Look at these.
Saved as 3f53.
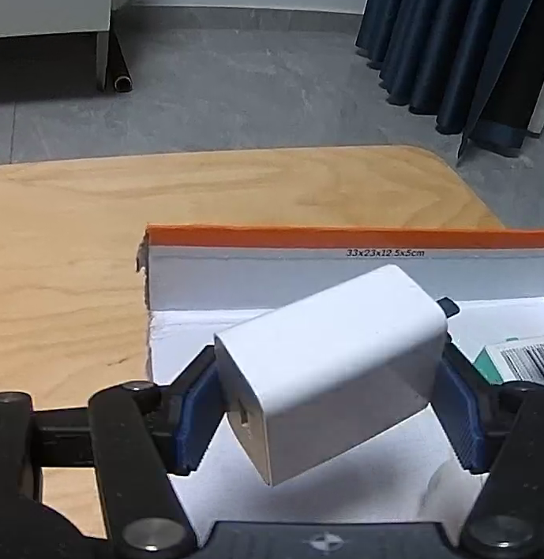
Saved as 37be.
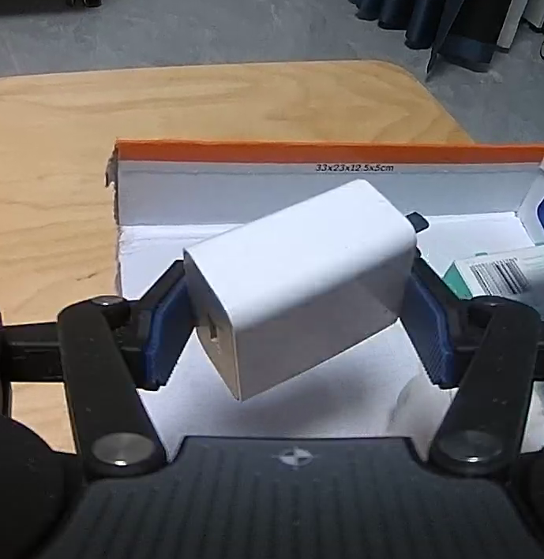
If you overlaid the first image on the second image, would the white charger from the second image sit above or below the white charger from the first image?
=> Above.
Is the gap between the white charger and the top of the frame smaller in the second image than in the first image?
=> Yes.
